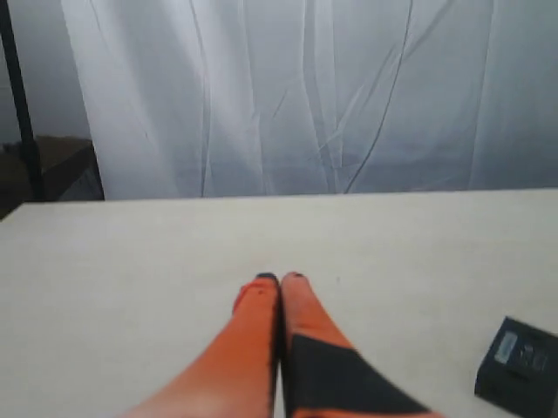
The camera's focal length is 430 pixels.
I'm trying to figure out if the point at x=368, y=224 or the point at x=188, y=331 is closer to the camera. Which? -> The point at x=188, y=331.
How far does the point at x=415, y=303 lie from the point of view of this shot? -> Approximately 46.4 cm.
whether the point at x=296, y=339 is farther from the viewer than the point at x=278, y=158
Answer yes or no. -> No.
